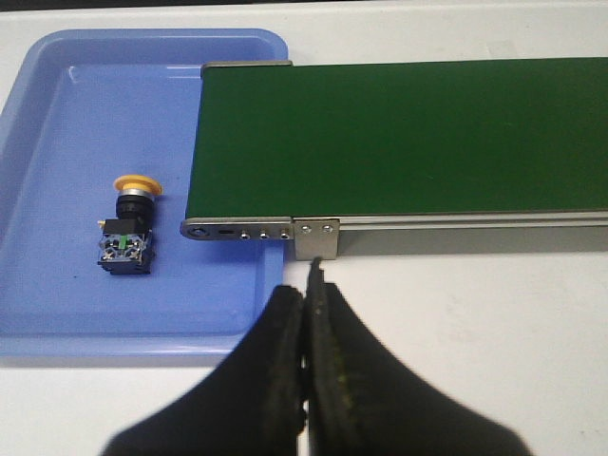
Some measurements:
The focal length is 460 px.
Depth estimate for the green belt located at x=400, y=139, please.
~365mm.
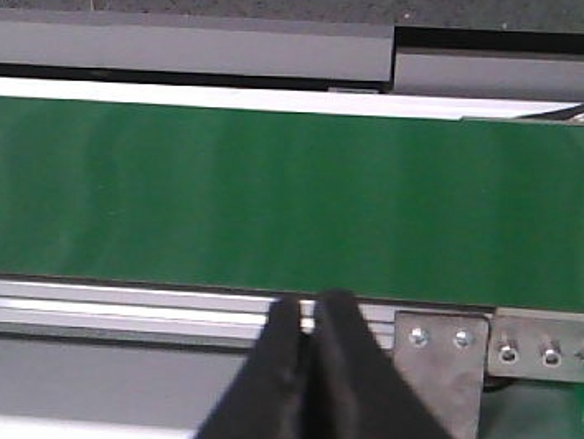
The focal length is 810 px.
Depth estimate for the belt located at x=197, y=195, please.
~354mm.
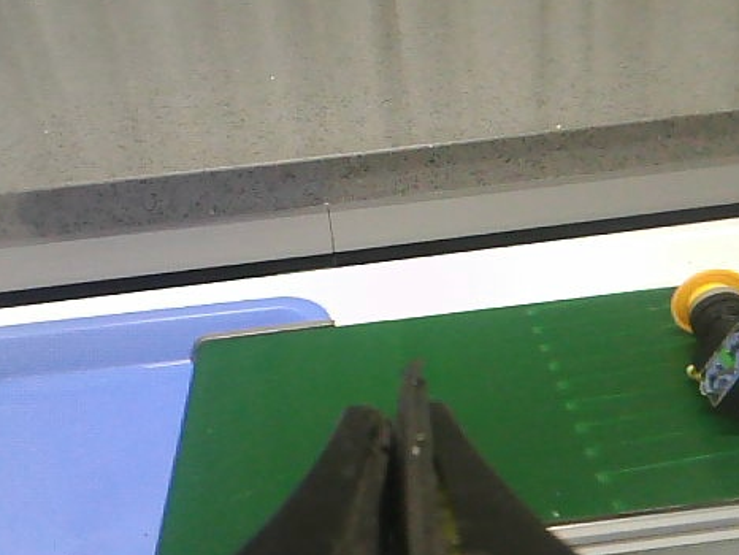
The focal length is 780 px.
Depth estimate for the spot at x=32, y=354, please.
~526mm.
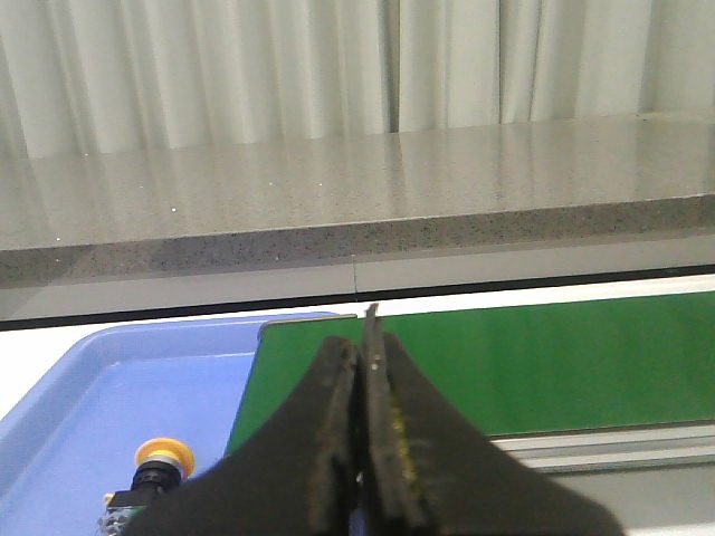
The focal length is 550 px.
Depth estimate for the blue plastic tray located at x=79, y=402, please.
~480mm.
